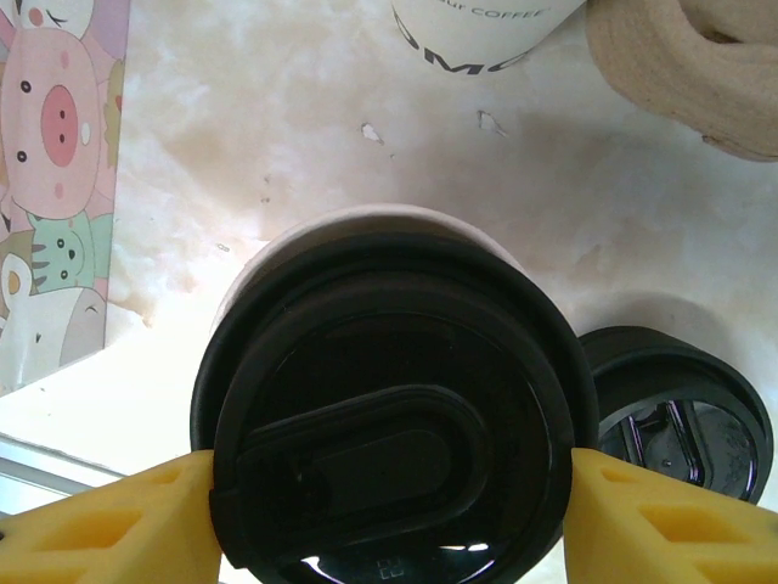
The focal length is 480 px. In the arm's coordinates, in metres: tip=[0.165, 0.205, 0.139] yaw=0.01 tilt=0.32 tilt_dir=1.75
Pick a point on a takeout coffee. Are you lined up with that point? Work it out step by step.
Takeout coffee: pixel (390, 391)
Where the gripper would land: (392, 477)
Offset right in the image: about 0.000 m
Offset up in the image: about 0.019 m
Image right, in the arm's axes = (cos(yaw), sin(yaw)) = (cos(0.01), sin(0.01)) = (1.000, 0.010)
Image up, in the arm's axes = (-sin(yaw), cos(yaw)) = (-0.010, 1.000)
Move = offset right * image right + offset up * image up = 0.000 * (1.000, 0.010) + 0.019 * (-0.010, 1.000) = (0.000, 0.019) m
Target = tip + move = (0.165, 0.205) + (0.000, 0.019) = (0.165, 0.224) m
Length of the move = sqrt(0.000^2 + 0.019^2) = 0.019 m
Lined up (within 0.02 m)? 0.019 < 0.02, so yes
